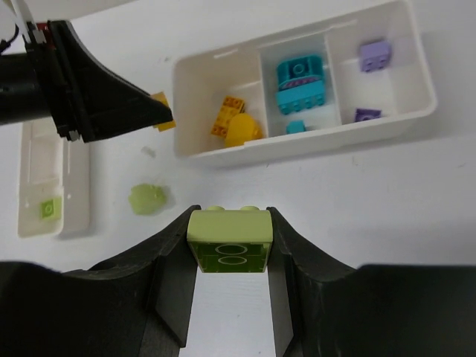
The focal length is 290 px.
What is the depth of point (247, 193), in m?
0.42
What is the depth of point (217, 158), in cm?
37.7
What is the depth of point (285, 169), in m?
0.41
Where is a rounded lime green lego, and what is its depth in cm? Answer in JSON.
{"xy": [228, 241], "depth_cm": 11.4}
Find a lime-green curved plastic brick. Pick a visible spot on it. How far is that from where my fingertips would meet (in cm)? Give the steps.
Where the fingertips would meet: pixel (233, 214), depth ≈ 14.9 cm
Lime-green curved plastic brick: pixel (147, 198), depth ≈ 42.8 cm
Ahead = object depth − fingertip depth = 42.8 − 14.9 = 27.9 cm
Right of the fingertips ≈ -13.6 cm
Down from the fingertips ≈ 1.4 cm
Straight-line distance = √(ahead² + right² + down²) = √(27.9² + (-13.6)² + 1.4²) = 31.1 cm
